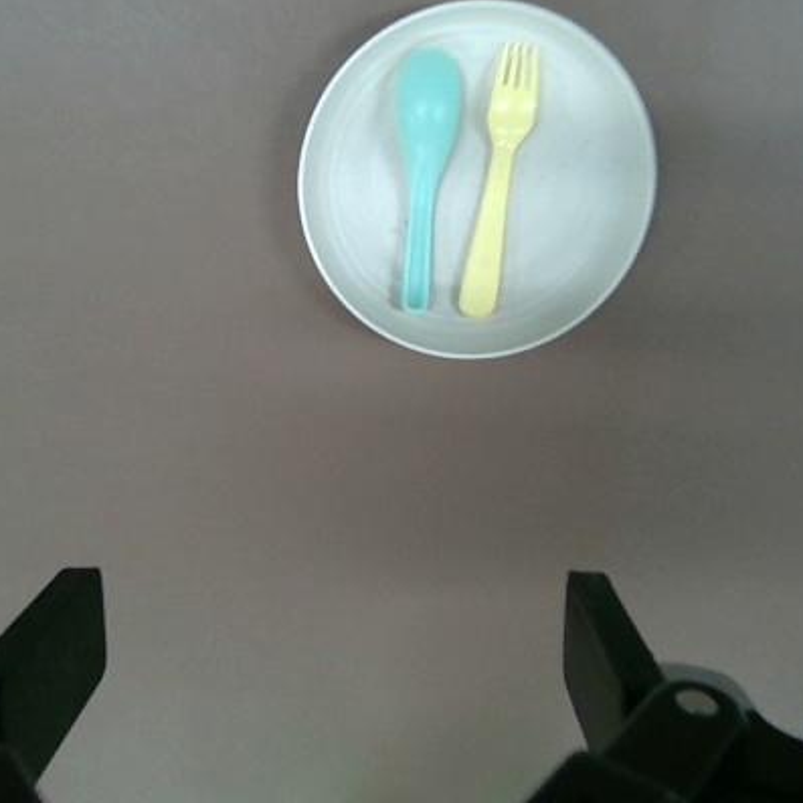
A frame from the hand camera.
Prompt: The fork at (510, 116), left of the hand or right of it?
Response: right

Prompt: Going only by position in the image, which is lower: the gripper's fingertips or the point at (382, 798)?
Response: the point at (382, 798)

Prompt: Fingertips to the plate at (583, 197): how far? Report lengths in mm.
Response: 342 mm

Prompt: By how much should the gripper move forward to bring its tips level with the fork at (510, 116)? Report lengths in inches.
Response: 10.9 in

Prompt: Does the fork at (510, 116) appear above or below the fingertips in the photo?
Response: above

